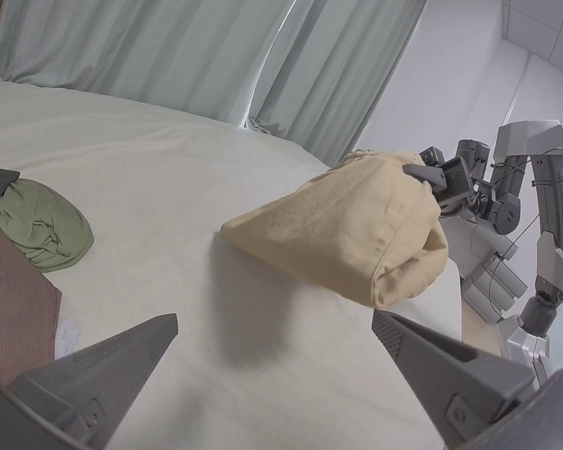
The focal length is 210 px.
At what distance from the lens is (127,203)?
27.4 centimetres

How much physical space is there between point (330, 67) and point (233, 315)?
1751 mm

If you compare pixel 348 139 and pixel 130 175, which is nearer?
pixel 130 175

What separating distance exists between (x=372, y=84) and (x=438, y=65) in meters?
0.736

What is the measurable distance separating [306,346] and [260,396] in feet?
0.289

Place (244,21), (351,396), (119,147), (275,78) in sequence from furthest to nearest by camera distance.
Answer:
(275,78)
(244,21)
(119,147)
(351,396)

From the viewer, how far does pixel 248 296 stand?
26.3 centimetres

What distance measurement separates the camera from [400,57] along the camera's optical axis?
1.573 m

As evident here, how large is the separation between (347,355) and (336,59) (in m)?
1.794

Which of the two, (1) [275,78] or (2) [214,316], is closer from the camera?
(2) [214,316]

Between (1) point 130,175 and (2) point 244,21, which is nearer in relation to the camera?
(1) point 130,175

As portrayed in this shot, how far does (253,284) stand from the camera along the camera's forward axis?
0.282 m

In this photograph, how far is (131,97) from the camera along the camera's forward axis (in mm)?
772

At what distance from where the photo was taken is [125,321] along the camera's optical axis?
16.1 cm

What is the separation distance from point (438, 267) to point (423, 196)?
67 millimetres

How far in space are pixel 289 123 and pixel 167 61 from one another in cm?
97.9

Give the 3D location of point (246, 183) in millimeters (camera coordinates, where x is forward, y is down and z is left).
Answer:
(536, -109, 91)

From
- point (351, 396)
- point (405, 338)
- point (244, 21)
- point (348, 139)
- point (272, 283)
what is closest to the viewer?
point (405, 338)

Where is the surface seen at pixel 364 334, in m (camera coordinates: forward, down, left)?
(0.296, 0.171, -0.129)

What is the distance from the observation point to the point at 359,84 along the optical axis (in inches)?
61.64

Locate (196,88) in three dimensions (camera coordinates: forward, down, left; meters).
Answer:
(0.945, -0.741, 0.456)

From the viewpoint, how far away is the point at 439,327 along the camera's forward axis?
0.397m

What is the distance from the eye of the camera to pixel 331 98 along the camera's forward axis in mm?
1578
